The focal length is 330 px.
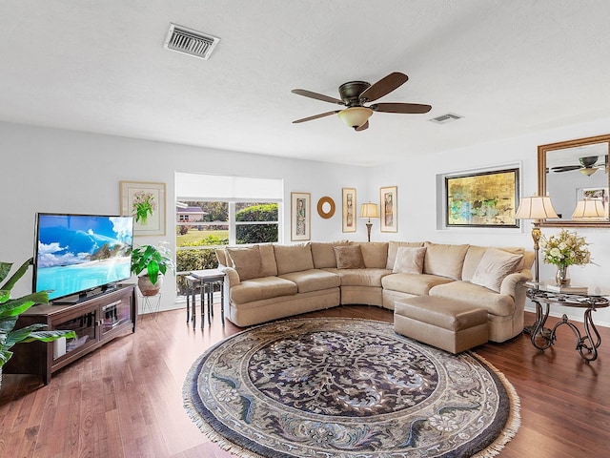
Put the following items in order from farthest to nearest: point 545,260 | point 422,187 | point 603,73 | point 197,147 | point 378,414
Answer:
point 422,187 → point 197,147 → point 545,260 → point 603,73 → point 378,414

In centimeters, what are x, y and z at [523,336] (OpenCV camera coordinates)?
(248, 122, 372)

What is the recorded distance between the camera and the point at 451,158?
5637 millimetres

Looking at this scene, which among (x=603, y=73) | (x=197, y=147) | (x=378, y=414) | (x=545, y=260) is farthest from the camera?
(x=197, y=147)

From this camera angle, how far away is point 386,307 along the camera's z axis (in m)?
4.92

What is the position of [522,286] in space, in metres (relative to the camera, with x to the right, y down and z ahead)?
(2.40, 0.64, 3.63)

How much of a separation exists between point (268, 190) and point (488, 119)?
3620mm

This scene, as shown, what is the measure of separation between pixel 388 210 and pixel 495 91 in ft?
12.7

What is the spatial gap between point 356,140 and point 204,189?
2557mm

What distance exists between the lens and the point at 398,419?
2.18 meters

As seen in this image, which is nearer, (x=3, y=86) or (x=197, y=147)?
(x=3, y=86)

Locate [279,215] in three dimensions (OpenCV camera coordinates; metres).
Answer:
(-0.48, -0.26, 6.21)

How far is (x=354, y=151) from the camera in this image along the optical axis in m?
5.64

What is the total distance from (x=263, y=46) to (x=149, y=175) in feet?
10.7

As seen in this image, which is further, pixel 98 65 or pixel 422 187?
pixel 422 187

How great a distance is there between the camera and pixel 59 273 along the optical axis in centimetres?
304

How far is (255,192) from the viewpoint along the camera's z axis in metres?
5.90

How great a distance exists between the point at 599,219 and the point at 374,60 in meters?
3.58

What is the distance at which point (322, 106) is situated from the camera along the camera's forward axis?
135 inches

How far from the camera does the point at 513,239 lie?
4.82 metres

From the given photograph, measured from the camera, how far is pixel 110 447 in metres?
1.93

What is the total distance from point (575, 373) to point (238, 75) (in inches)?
148
